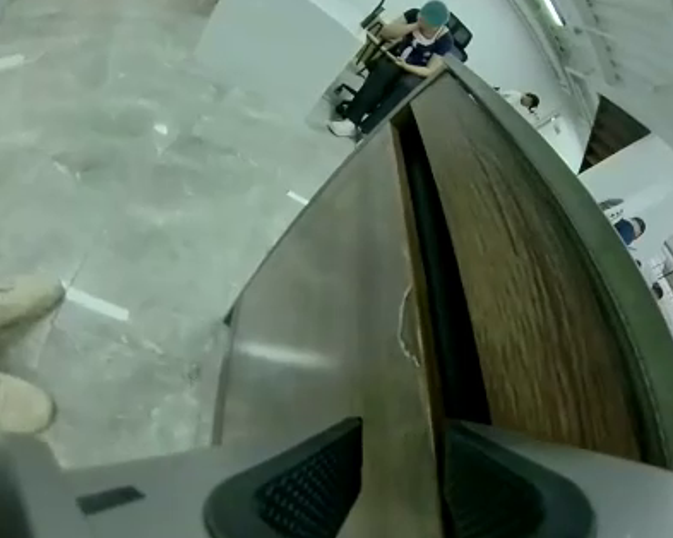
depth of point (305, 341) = 0.20 meters.
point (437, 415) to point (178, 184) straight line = 1.02 meters.
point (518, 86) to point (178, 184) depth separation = 2.42 meters.
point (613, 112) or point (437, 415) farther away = Point (613, 112).
